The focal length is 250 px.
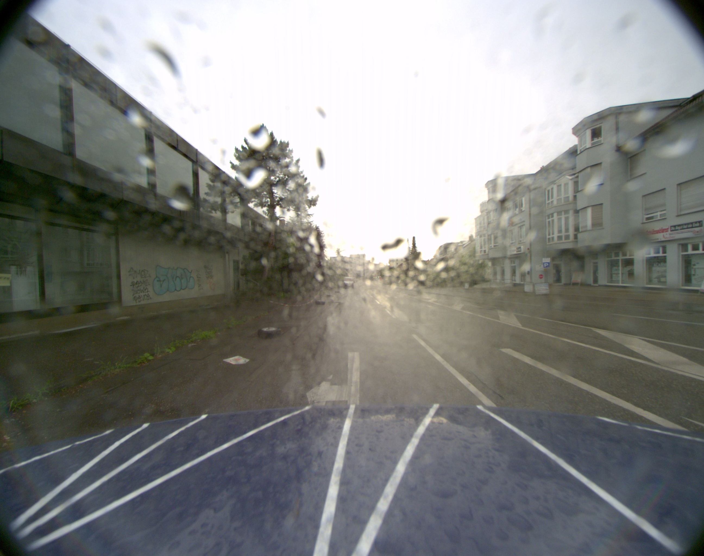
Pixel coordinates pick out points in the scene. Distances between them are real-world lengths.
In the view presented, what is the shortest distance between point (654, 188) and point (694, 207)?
2.51 m

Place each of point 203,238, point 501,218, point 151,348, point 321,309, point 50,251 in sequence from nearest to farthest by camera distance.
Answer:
point 151,348 → point 50,251 → point 203,238 → point 321,309 → point 501,218

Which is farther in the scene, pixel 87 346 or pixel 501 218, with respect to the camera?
pixel 501 218

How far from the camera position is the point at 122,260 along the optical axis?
8.90 metres

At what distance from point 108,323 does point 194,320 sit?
96.2 inches

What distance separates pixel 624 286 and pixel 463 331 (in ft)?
59.0

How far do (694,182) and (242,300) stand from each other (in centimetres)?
2525

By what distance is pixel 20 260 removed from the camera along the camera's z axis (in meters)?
6.39

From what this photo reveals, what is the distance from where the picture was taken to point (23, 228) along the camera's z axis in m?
6.43

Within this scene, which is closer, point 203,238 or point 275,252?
point 203,238

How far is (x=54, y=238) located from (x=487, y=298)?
2177cm

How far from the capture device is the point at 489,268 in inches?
1475

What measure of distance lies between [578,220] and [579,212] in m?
1.74

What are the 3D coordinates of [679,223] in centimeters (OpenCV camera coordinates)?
(1763, -310, 1334)

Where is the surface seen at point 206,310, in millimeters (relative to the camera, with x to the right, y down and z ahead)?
(-7501, 1540, 12598)

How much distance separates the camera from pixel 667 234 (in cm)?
1387

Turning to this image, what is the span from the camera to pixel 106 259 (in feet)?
32.8

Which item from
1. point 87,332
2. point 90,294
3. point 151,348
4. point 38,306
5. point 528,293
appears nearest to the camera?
point 151,348

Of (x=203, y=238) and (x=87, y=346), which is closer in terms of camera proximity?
(x=87, y=346)

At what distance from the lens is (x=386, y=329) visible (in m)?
8.14

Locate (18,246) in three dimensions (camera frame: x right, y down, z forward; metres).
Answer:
(-8.35, -0.86, 6.17)

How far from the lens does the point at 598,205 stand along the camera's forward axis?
1707cm

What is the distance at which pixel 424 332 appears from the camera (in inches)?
296
